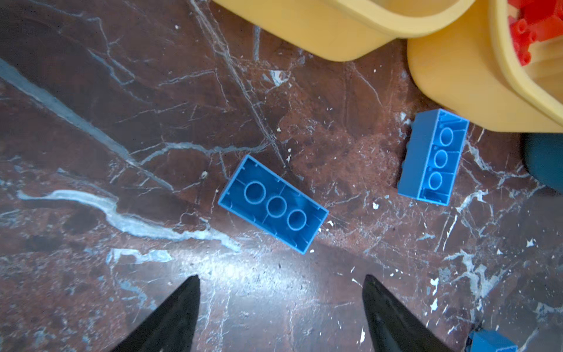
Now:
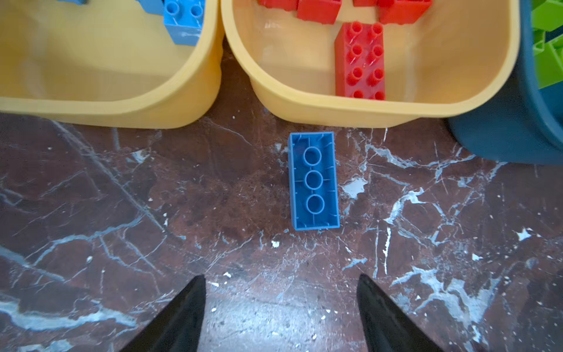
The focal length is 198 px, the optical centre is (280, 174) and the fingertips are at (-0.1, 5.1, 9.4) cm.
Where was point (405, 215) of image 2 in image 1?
[470, 208]
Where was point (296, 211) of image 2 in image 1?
[422, 183]
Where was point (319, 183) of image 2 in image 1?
[443, 163]
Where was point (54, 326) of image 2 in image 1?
[155, 234]
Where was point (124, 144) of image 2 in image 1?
[263, 57]
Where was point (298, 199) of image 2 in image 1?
[422, 172]
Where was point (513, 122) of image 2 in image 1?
out of view
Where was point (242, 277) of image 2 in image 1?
[342, 228]
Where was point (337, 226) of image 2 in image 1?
[444, 204]
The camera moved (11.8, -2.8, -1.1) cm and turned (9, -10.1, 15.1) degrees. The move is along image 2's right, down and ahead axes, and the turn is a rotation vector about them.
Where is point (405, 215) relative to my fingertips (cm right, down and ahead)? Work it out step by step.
Match in image 1: (470, 208)
Lens distortion: small
Corrected for the turn = (470, 208) rotated by (-9, 10.1, -15.1) degrees = (565, 182)
Shift in x = 565 - 405 = 160 px
Pixels from centre = 565 - 280 = 285 px
Depth = (focal length * move right - pixels from centre * move ahead) / shift = (198 * 11.8 - 285 * (-1.1)) / 160 = (2336.4 - (-313.5)) / 160 = 2649.9 / 160 = 16.6 cm
Right of the camera ≈ 10.4 cm
Down from the camera ≈ 3.2 cm
From the fingertips = (right, down, depth) - fingertips = (10.4, 3.2, 16.6) - (-0.1, 5.1, 9.4) = (10.5, -1.9, 7.2) cm
Between the fingers? no
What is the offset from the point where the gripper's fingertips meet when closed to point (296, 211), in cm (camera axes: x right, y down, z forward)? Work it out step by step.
Match in image 1: (422, 183)
Lens distortion: small
Corrected for the turn = (422, 183) rotated by (-9, 10.1, -15.1) degrees = (485, 169)
Shift in x = 485 - 296 = 189 px
Pixels from centre = 485 - 280 = 205 px
Depth = (focal length * move right - pixels from centre * move ahead) / shift = (198 * 11.8 - 205 * (-1.1)) / 189 = (2336.4 - (-225.5)) / 189 = 2561.9 / 189 = 13.6 cm
Right of the camera = (x - centre x) * depth / focal length = (296 - 280) * 13.6 / 198 = 1.1 cm
Down from the camera = (y - centre y) * depth / focal length = (211 - 174) * 13.6 / 198 = 2.5 cm
From the fingertips = (right, down, depth) - fingertips = (1.1, 2.5, 13.6) - (-0.1, 5.1, 9.4) = (1.2, -2.6, 4.2) cm
Between the fingers? no
